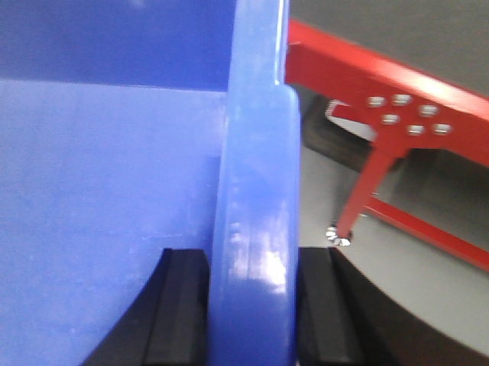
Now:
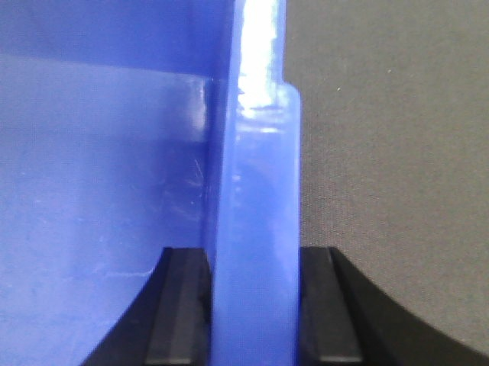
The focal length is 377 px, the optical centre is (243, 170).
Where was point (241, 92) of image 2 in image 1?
[249, 30]
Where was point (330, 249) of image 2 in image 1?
on the gripper
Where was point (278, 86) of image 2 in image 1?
moved
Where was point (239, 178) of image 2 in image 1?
moved
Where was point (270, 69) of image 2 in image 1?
moved
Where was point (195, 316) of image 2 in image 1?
on the gripper
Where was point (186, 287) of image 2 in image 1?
on the gripper
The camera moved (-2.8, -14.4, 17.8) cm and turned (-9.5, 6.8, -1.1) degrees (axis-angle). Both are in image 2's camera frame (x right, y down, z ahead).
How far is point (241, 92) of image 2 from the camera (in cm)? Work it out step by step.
Same point in image 1: (249, 30)
Lens distortion: small
With the camera's turn undone = (249, 30) rotated by (9.5, -6.8, 1.1) degrees = (206, -48)
Disparity in y = -48 − 92 = -140 px
Pixels from centre = -48 − 170 = -218 px
Depth = (focal length × move down − pixels from centre × move ahead) ÷ disparity = (377 × (-14.4) − (-218) × 17.8) ÷ (-140) = (-5428.8 − (-3880.4)) ÷ (-140) = -1548.4 ÷ (-140) = 11.1 cm
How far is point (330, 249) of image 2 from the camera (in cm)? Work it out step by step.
Same point in image 1: it moves with the camera, so can't triangulate
Depth by eye ≈ 10.5 cm
